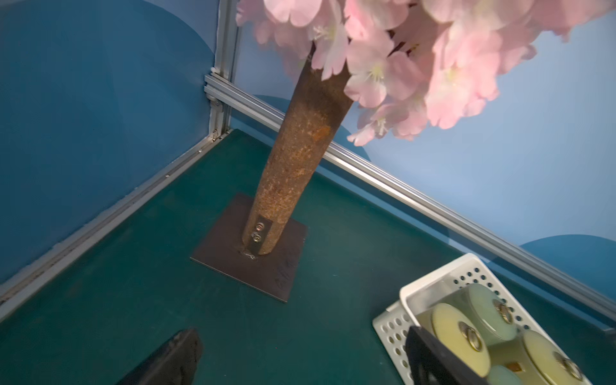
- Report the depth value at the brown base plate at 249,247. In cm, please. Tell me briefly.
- Roughly 30.0 cm from the viewpoint.
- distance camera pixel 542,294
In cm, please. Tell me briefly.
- 54.4 cm, roughly.
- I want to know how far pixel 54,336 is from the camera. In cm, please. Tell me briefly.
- 19.2 cm from the camera.
